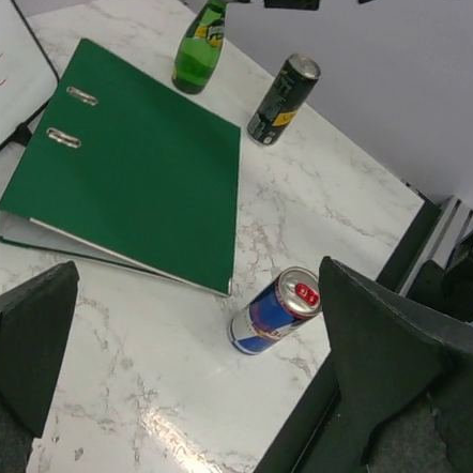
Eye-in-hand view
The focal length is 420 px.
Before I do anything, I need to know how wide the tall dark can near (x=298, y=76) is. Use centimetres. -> about 5.2 centimetres
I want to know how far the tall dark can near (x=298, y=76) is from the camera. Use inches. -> about 23.4 inches
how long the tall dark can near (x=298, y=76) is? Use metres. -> about 0.150 metres
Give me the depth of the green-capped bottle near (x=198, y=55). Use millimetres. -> about 659 millimetres
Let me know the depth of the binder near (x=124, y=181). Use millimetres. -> about 514 millimetres
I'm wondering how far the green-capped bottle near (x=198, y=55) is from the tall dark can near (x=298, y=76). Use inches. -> about 6.5 inches
